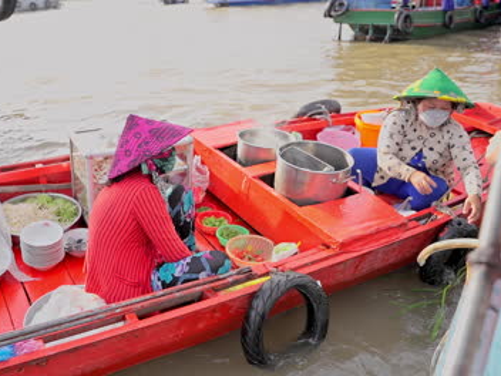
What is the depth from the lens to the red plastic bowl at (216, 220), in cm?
426.6
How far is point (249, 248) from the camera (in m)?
3.795
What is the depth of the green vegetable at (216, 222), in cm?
421.5
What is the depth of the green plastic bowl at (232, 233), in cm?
407.4
